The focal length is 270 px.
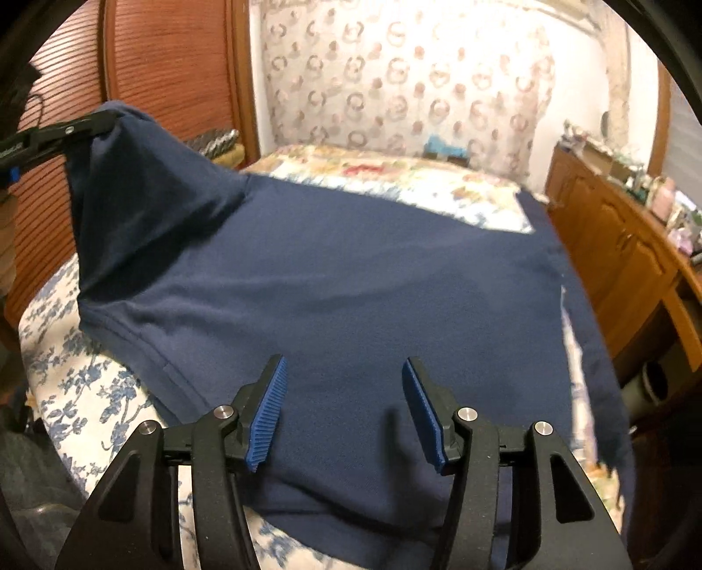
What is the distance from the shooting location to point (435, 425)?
7.0 centimetres

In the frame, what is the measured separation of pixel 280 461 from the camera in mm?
113

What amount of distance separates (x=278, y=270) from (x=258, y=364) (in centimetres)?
8.8

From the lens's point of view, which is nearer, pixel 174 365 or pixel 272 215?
pixel 174 365

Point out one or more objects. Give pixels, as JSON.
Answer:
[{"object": "floral bedspread", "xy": [87, 395]}]

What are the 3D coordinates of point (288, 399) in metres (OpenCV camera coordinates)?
(-0.030, 0.060, 0.140)

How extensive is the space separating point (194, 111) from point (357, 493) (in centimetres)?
134.9

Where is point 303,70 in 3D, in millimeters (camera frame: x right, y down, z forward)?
(-313, -1743, 1599)

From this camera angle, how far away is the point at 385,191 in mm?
366

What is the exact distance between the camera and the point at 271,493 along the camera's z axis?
0.102 m

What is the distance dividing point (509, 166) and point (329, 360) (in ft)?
7.162

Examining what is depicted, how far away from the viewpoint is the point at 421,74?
4.700 ft

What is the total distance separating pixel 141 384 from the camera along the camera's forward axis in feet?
0.491

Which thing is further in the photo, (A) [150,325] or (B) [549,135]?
(B) [549,135]

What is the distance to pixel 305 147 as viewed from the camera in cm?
142.8

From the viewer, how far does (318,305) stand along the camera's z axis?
18.8 centimetres

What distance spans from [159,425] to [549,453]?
11.6cm
